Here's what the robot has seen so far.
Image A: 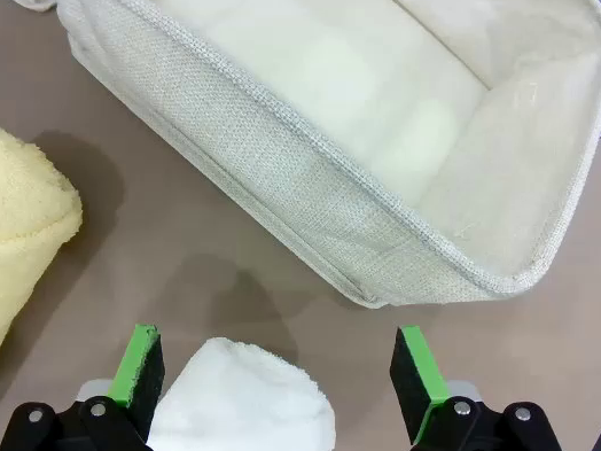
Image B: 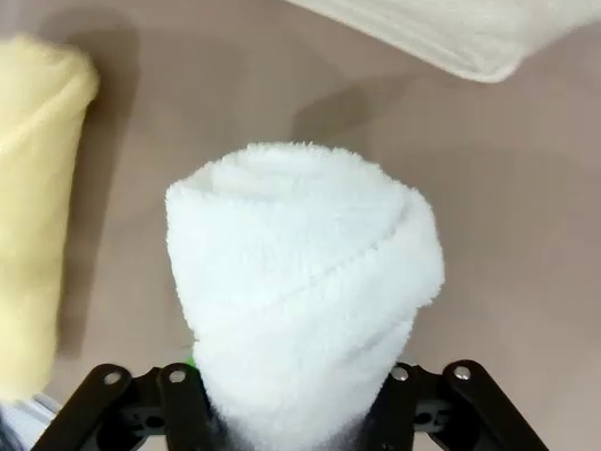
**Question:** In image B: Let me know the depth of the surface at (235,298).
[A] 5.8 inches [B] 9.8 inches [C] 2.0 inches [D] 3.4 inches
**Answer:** [D]

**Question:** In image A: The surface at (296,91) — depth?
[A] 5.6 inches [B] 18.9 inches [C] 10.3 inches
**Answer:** [C]

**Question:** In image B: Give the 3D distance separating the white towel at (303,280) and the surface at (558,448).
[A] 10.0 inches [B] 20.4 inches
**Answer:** [A]

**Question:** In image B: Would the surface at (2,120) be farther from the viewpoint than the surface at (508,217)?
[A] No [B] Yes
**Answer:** [A]

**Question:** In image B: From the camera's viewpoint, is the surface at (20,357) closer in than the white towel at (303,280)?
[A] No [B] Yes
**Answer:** [A]

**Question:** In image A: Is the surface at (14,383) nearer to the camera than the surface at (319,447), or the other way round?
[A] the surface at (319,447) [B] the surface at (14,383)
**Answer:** [A]

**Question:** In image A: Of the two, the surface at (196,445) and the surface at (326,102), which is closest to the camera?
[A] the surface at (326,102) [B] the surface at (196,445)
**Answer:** [B]

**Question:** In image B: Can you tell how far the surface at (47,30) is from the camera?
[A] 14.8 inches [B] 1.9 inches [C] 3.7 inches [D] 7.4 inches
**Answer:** [D]

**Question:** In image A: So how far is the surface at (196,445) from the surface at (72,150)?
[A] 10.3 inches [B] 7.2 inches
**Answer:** [B]

